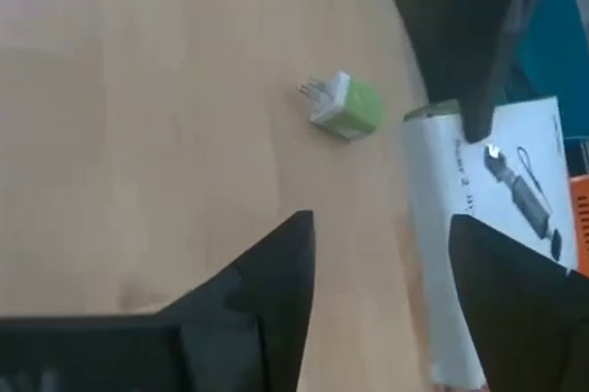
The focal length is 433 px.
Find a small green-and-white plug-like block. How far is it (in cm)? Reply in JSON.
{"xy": [347, 105], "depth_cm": 27.9}
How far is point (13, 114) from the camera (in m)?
0.199
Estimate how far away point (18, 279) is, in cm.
18.6
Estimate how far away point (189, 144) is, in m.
0.245
